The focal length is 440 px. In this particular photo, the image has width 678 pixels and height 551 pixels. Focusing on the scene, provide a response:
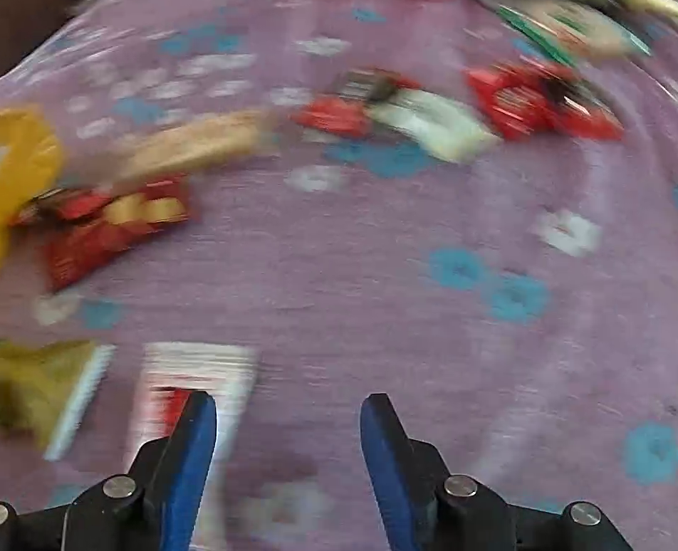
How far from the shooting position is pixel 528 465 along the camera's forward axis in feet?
0.399

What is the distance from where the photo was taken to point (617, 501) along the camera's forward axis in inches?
4.28

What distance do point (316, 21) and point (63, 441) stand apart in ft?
0.995

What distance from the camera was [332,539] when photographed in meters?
0.115

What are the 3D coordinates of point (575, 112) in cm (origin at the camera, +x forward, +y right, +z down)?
(19.8, 12.8, -8.6)

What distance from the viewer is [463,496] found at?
0.258ft

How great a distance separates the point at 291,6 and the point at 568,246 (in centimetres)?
26.8

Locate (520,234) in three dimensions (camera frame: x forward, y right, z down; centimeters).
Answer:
(17.1, 7.6, -1.7)

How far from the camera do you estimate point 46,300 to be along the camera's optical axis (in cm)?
17.8

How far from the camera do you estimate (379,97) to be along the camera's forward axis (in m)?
0.211

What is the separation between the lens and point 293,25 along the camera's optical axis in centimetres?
27.9

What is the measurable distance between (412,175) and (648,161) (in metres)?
0.135

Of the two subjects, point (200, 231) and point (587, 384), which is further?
point (200, 231)

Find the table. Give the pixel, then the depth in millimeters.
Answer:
[414,257], 170 millimeters

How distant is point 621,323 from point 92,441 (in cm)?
20.6

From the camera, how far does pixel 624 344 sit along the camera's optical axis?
0.455 ft

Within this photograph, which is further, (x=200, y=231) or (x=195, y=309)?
(x=200, y=231)

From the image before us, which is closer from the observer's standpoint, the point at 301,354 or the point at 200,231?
the point at 301,354
